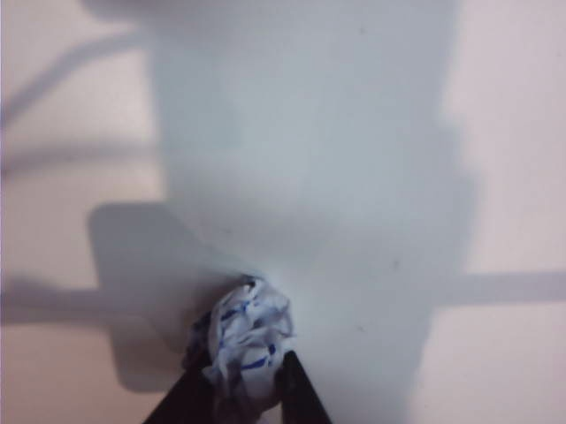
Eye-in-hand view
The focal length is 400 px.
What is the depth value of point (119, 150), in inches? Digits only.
3.9
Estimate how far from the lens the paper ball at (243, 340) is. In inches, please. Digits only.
3.9
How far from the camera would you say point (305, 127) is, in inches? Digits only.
3.9
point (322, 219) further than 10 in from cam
no
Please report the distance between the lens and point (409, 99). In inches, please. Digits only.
3.9
